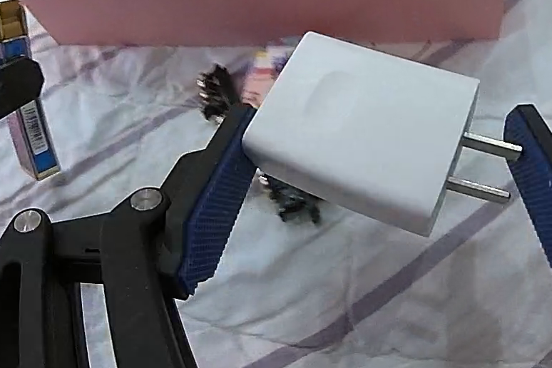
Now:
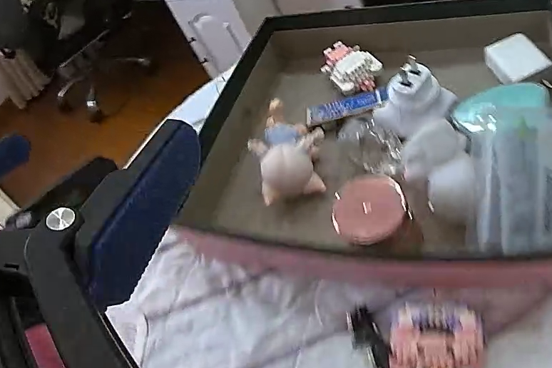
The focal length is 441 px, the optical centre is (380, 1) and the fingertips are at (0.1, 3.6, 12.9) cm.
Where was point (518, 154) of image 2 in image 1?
out of view
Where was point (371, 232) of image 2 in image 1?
out of view
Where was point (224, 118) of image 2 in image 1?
out of view
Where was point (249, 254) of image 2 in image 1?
[98, 11]
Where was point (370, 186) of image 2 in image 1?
out of view
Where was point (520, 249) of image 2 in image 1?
out of view
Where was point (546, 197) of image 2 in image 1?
out of view
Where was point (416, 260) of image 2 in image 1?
out of view
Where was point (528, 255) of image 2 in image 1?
out of view
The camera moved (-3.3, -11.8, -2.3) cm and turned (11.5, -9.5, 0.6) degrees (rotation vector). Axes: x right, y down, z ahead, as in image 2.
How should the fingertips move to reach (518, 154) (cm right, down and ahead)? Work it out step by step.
Same point in image 1: out of view, so can't triangulate
Estimated depth ≈ 22.9 cm
Right of the camera ≈ 7.7 cm
Down from the camera ≈ 8.6 cm
Offset = (right, down, depth) − fingertips = (7.7, 8.6, 22.9) − (0.1, 3.6, 12.9) = (7.6, 5.0, 10.0) cm
Between the fingers? no
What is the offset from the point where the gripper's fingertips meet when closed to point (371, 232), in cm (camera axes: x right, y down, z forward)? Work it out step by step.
Same point in image 1: out of view, so can't triangulate
Estimated depth ≈ 22.4 cm
Right of the camera ≈ -0.5 cm
Down from the camera ≈ 13.0 cm
Offset = (right, down, depth) − fingertips = (-0.5, 13.0, 22.4) − (0.1, 3.6, 12.9) = (-0.6, 9.4, 9.5) cm
Between the fingers? no
